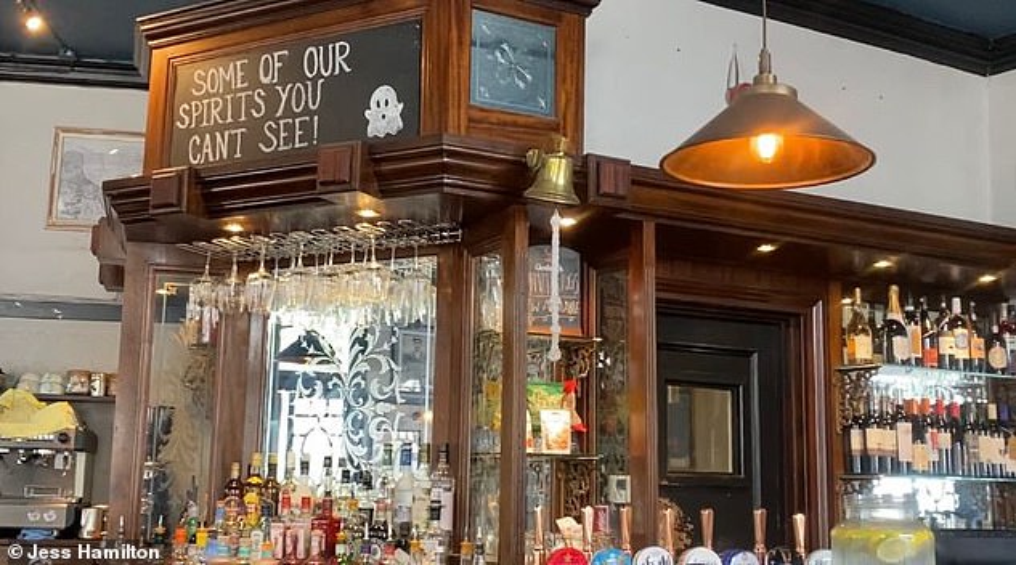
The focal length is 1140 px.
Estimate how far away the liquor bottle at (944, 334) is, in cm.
466.4
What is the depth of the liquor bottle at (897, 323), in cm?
458.6
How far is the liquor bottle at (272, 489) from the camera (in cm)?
369.5
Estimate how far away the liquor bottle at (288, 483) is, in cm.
370.1
